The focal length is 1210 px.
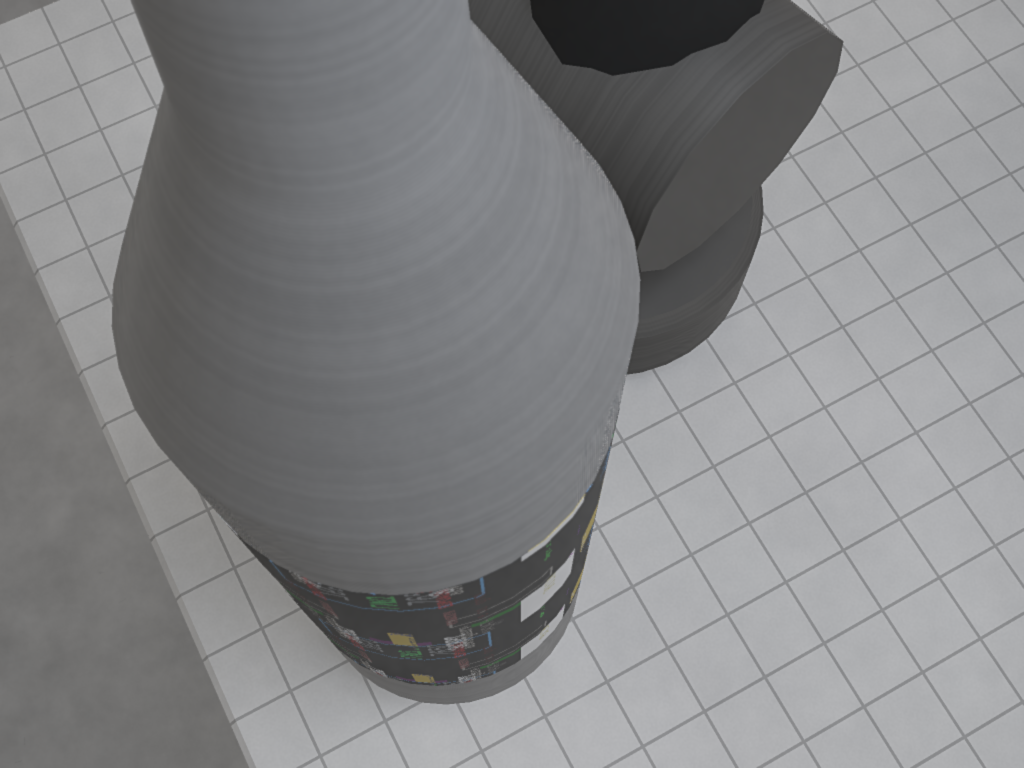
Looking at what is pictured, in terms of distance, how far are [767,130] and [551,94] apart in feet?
0.177

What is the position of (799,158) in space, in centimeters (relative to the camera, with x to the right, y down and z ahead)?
(9.4, -7.4, 39.6)

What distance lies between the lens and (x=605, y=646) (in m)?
0.339

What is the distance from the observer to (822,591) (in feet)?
1.129

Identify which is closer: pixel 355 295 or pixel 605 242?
pixel 355 295

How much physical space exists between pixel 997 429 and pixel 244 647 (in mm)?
230

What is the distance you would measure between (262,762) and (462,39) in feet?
0.851

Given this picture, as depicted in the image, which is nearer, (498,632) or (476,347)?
(476,347)

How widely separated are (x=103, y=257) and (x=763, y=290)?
0.209 metres

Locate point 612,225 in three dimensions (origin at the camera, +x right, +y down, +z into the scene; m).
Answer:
(0.014, -0.022, 0.166)

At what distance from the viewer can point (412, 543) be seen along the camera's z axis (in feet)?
0.538

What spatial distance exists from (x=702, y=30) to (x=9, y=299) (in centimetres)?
129.5

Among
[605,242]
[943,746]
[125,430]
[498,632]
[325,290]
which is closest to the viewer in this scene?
[325,290]

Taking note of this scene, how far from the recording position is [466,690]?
1.017 ft

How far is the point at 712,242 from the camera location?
34.6cm

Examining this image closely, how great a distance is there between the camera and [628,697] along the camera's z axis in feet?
1.095

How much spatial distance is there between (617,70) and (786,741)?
0.187 metres

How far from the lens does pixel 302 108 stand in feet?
0.351

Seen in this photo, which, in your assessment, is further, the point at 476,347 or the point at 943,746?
the point at 943,746

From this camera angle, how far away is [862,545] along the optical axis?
0.349 m

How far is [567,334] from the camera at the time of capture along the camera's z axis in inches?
6.02

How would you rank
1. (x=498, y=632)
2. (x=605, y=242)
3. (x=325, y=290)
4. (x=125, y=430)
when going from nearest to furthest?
(x=325, y=290) < (x=605, y=242) < (x=498, y=632) < (x=125, y=430)

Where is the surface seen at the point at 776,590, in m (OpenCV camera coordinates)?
(0.075, 0.059, 0.344)
